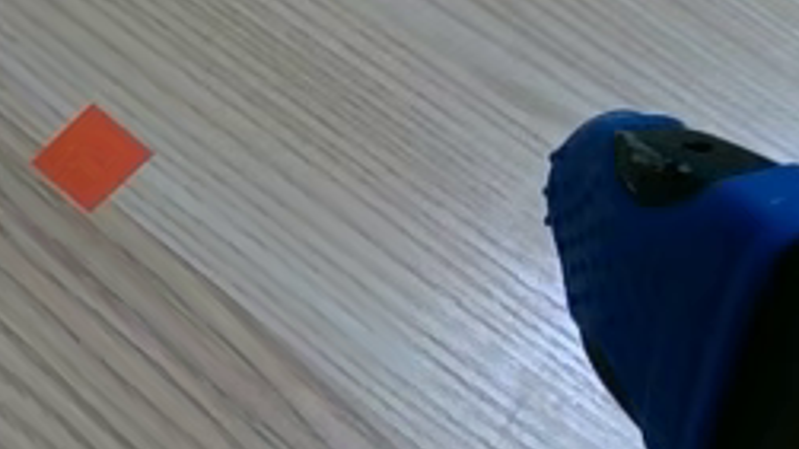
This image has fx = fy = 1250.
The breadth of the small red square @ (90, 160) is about 0.8 in.
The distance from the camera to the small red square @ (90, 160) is 11.3 in.
